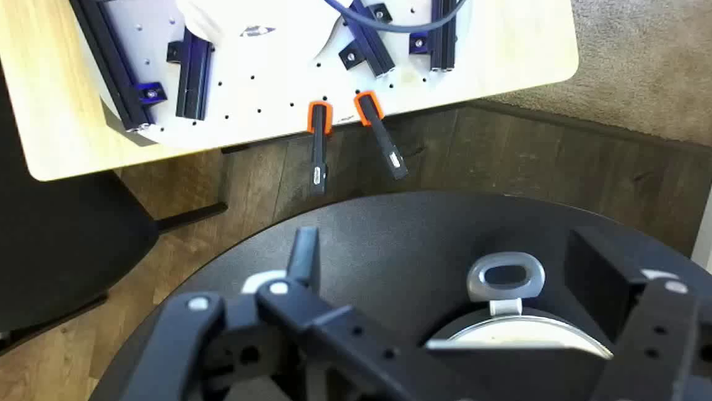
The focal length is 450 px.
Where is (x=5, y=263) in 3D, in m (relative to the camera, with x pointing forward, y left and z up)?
(0.882, 0.677, -0.122)

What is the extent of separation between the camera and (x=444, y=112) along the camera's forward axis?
1382 mm

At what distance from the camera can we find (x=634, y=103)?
1378mm

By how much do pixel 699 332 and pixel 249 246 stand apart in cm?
51.8

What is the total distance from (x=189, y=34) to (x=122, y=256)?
1.768ft

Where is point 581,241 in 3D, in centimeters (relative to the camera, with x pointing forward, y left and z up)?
(14.9, -7.4, -1.3)

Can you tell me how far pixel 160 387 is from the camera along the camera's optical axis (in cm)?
8.2

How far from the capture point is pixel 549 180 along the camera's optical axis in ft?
4.632

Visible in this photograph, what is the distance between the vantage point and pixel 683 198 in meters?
1.430

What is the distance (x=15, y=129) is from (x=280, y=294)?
0.978 m

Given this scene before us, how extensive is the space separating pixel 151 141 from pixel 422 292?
38.3cm

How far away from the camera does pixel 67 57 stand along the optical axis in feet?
1.812

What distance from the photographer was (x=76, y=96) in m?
0.557

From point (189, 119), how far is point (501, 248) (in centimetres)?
41.3

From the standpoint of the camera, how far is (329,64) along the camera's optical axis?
1.778ft

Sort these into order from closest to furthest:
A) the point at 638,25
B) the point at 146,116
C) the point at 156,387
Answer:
the point at 156,387 < the point at 146,116 < the point at 638,25

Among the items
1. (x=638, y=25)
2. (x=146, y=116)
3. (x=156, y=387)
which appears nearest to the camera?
(x=156, y=387)

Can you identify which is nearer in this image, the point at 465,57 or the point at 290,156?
the point at 465,57

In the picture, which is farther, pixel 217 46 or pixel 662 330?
pixel 217 46

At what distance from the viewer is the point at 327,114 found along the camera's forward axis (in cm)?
53.8

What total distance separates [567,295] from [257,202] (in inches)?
40.21

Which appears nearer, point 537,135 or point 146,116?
point 146,116

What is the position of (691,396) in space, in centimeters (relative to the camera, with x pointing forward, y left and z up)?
(55.5, -41.2, -24.1)
